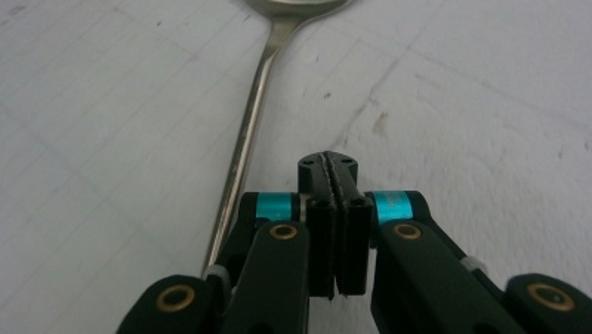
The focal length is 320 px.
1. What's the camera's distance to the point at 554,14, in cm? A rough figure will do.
approx. 14 centimetres
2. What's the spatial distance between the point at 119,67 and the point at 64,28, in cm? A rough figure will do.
approx. 4 centimetres
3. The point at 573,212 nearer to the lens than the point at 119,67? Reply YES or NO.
YES
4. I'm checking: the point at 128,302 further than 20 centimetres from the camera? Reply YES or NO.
NO
